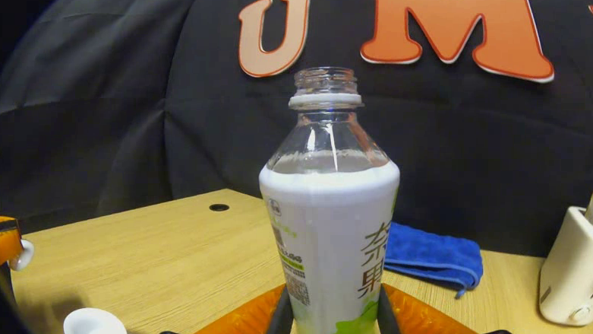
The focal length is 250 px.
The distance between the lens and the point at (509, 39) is 21.2 cm.
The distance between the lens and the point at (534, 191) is 24.4 cm.
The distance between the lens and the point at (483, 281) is 24.8 cm.
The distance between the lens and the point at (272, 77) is 52.5 cm.
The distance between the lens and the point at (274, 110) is 53.6 cm.
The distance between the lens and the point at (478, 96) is 28.2 cm.
